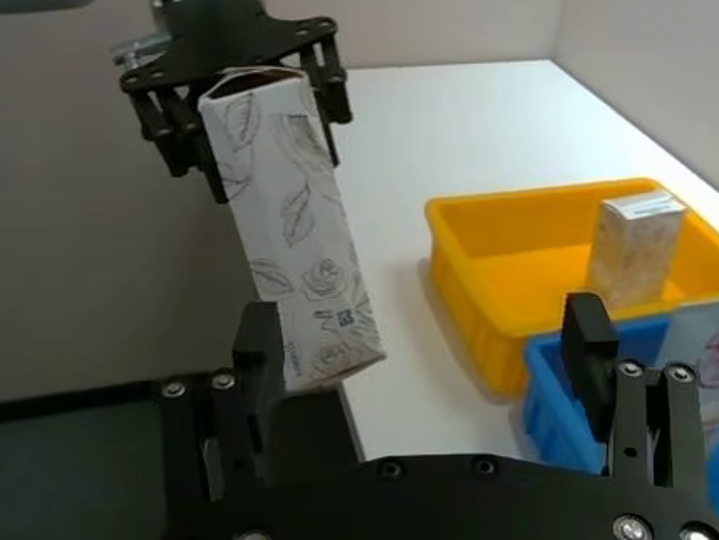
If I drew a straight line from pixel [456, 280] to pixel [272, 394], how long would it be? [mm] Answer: Around 364mm.
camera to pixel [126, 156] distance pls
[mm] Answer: Around 1019mm.
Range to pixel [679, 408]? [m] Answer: Around 0.141m.
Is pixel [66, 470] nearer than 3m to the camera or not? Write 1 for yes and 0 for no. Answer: 1
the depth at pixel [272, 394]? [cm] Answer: Around 16.5cm.
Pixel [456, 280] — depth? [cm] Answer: Around 51.5cm.
